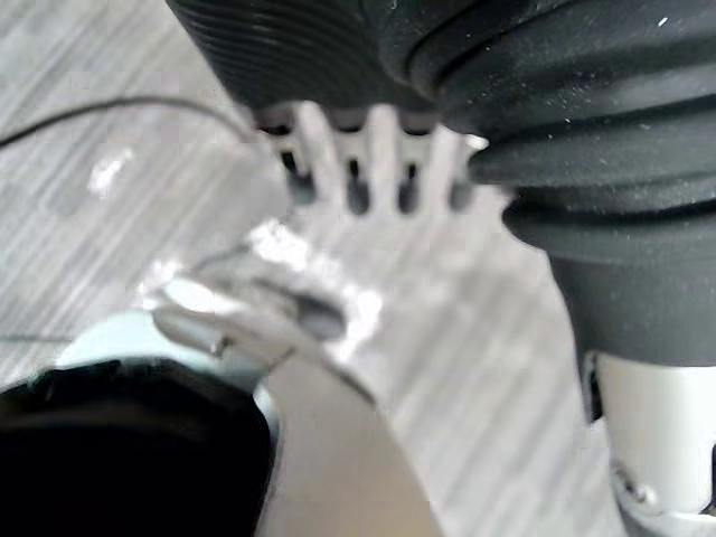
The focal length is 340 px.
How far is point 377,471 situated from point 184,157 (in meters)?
0.576

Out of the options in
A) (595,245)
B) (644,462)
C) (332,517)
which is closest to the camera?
(595,245)

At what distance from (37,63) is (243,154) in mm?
352

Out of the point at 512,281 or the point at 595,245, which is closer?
the point at 595,245

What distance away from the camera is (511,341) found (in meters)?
0.625

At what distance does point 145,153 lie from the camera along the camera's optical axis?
0.550 meters

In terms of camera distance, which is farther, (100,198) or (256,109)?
(100,198)

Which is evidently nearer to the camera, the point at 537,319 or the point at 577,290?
the point at 577,290

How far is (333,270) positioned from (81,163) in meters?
0.435

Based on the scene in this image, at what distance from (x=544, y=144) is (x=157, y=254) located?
2.049 ft

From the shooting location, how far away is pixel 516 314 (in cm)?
62.6

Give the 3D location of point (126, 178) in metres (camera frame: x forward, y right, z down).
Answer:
(0.546, -0.390, -0.162)

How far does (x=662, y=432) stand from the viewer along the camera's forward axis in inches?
2.76

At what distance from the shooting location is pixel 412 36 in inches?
2.05

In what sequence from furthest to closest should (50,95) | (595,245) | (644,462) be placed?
(50,95), (644,462), (595,245)

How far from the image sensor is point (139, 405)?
0.174 m

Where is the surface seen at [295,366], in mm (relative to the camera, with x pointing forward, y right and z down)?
(223, -48, 58)

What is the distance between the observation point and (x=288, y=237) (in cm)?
57.5

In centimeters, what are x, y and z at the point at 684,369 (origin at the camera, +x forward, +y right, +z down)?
(5.8, 5.5, 1.6)

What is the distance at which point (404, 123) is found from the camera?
0.342ft

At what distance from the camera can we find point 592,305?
0.211ft

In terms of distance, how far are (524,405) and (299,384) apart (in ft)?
1.863

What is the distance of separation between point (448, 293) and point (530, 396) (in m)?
0.250
